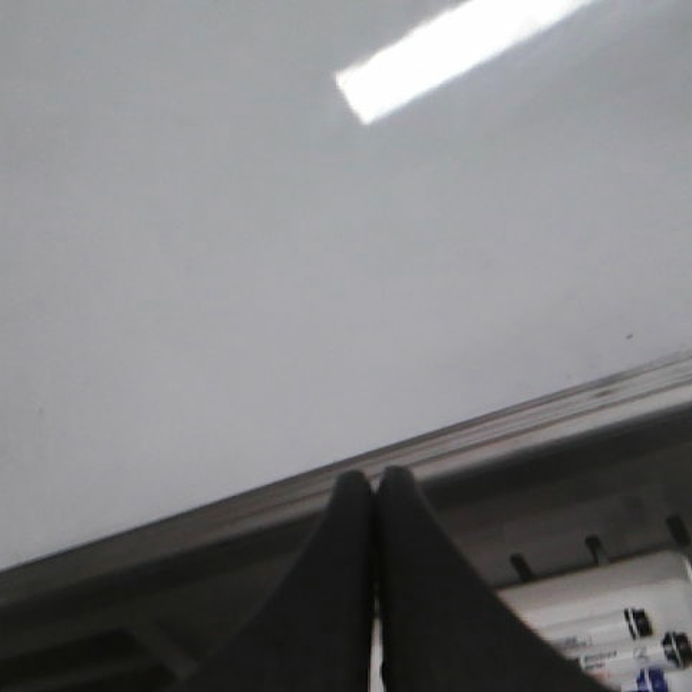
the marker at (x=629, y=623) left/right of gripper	right
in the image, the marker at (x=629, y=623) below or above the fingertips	below
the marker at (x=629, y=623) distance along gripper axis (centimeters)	17.6
